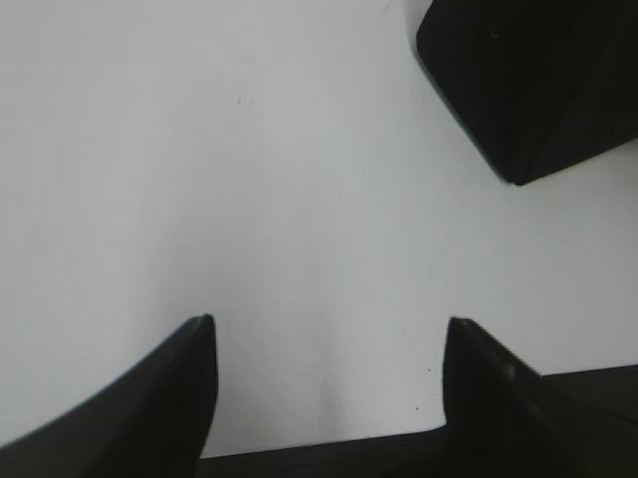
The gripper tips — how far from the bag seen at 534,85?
approximately 28.1 centimeters
